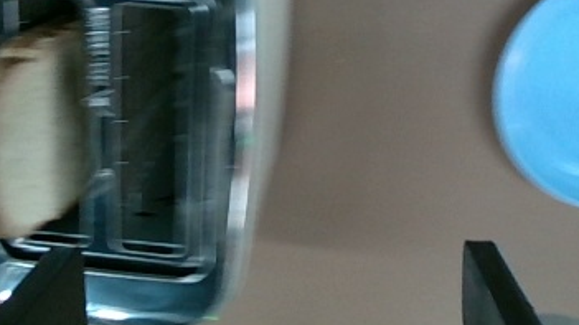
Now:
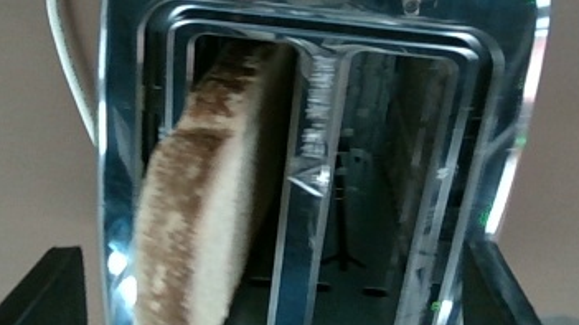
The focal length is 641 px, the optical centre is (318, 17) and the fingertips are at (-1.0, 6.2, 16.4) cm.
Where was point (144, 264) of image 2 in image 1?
out of view
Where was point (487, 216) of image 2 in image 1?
[233, 132]
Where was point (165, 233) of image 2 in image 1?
out of view
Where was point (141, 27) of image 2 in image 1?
out of view
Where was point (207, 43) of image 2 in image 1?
[41, 8]
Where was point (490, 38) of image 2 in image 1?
out of view
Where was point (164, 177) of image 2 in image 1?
out of view
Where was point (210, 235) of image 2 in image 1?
[9, 123]
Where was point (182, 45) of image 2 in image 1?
[8, 2]
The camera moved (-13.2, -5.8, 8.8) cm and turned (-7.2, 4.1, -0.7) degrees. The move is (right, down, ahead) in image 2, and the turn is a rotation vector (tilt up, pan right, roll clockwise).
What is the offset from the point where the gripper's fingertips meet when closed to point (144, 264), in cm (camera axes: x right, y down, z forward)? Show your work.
Same point in image 1: out of view, so can't triangulate
Depth ≈ 19.2 cm
Right of the camera = (x − centre x) × depth / focal length = (144 − 318) × 19.2 / 641 = -5.2 cm
Down from the camera = (y − centre y) × depth / focal length = (264 − 17) × 19.2 / 641 = 7.4 cm
From the fingertips = (right, down, depth) − fingertips = (-5.2, 7.4, 19.2) − (-1.0, 6.2, 16.4) = (-4.2, 1.2, 2.8) cm
Would the fingertips close on that exact spot? no
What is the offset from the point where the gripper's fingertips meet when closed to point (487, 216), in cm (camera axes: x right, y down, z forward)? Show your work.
Same point in image 1: (233, 132)
Lens distortion: small
With the camera's turn undone = (233, 132) rotated by (7.2, -4.1, 0.7) degrees = (186, 50)
Shift in x = 186 − 487 = -301 px
Pixels from centre = 186 − 318 = -132 px
Depth = (focal length × move right − pixels from centre × move ahead) / shift = (641 × (-13.2) − (-132) × 8.8) / (-301) = (-8461.2 − (-1161.6)) / (-301) = -7299.6 / (-301) = 24.3 cm
Right of the camera = (x − centre x) × depth / focal length = (487 − 318) × 24.3 / 641 = 6.4 cm
Down from the camera = (y − centre y) × depth / focal length = (216 − 17) × 24.3 / 641 = 7.5 cm
From the fingertips = (right, down, depth) − fingertips = (6.4, 7.5, 24.3) − (-1.0, 6.2, 16.4) = (7.4, 1.3, 7.9) cm
Would the fingertips close on that exact spot? no
